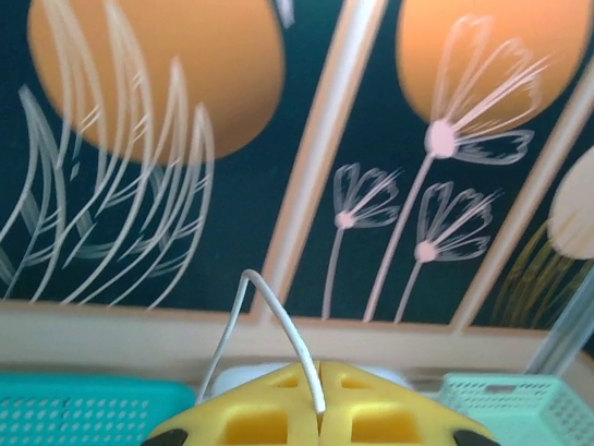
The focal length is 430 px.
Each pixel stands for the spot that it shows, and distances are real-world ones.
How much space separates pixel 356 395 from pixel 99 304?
0.526 m

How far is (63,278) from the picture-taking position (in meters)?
0.503

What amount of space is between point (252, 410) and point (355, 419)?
0.056 ft

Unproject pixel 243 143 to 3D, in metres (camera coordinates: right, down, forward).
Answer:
(-0.059, -0.088, 0.482)

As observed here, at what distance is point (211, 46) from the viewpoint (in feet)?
1.402

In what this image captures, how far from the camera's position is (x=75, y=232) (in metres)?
0.482

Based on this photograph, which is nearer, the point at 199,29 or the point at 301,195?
the point at 199,29

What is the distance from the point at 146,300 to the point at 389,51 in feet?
1.359

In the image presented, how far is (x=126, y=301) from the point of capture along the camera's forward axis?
0.539 metres

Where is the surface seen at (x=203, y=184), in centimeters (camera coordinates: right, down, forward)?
(-10.6, -4.3, 49.3)

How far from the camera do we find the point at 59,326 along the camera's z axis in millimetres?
531

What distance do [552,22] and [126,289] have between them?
60.8 cm

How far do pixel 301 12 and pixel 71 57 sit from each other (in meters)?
0.222

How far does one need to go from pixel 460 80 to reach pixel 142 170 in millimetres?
383

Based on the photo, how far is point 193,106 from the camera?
17.73 inches

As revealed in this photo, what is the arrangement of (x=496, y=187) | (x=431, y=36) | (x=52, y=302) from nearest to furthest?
(x=431, y=36) → (x=52, y=302) → (x=496, y=187)

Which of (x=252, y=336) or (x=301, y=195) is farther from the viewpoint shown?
(x=252, y=336)

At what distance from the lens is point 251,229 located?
0.536 m

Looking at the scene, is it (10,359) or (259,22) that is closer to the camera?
(259,22)

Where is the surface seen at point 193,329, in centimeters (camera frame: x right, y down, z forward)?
(-13.9, 14.4, 58.6)

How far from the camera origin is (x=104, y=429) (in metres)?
0.455

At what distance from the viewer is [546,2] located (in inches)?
19.29

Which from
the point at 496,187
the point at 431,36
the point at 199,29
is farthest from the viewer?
the point at 496,187
